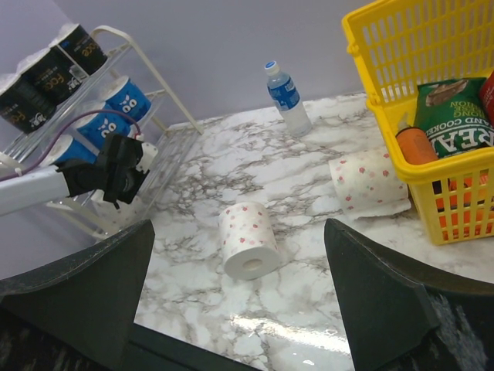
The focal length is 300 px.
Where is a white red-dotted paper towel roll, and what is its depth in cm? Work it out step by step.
Pixel: (369, 188)
Opposite edges: (360, 151), (378, 215)
Size in the image = sqrt((378 - 360)^2 + (215 - 151)^2) = 66 px
True size: about 12.0 cm
Depth = focal length * true size / size in the image = 300 * 12.0 / 66 = 54.5 cm
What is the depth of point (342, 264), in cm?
12.0
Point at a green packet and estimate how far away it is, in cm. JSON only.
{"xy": [451, 117], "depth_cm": 53.2}
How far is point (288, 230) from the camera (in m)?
0.646
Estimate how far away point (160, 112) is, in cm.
116.7
